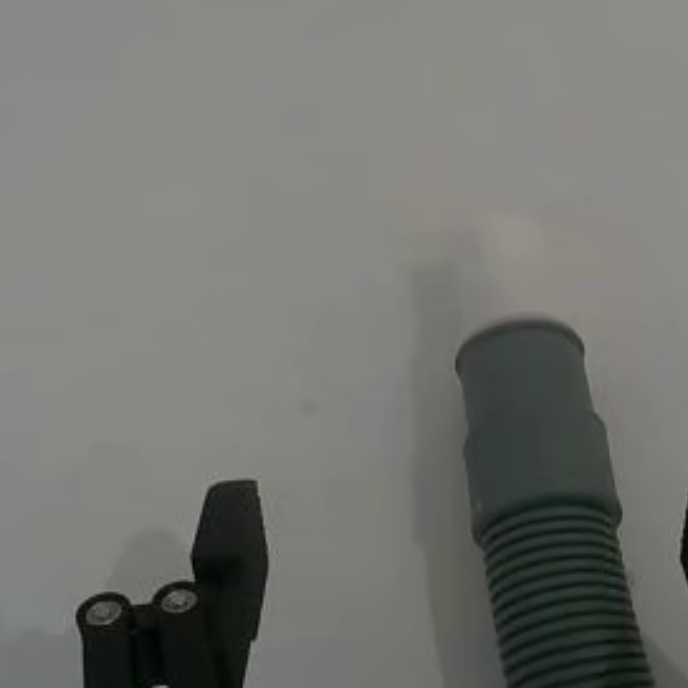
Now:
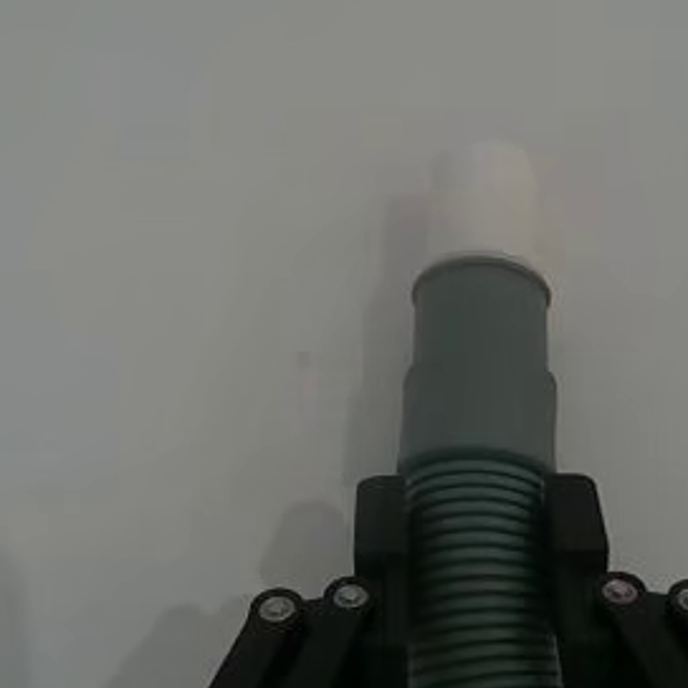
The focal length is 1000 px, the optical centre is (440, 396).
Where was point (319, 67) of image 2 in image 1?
[320, 134]
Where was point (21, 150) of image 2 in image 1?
[41, 214]
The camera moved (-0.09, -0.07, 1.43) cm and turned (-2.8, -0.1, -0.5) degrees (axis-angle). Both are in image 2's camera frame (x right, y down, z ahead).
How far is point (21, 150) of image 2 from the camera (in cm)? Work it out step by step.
In image 1: (41, 214)
Lens distortion: small
Corrected for the turn = (41, 214) rotated by (2.8, 0.1, 0.5) degrees = (41, 160)
Disparity in x = 41 - 21 = 20 px
Pixels from centre = 41 - 440 = -399 px
Depth = (focal length * move right - pixels from centre * move ahead) / disparity = (1000 * (-0.09) - (-399) * 1.43) / 20 = (-90 - (-570.57)) / 20 = 480.57 / 20 = 24.0 cm
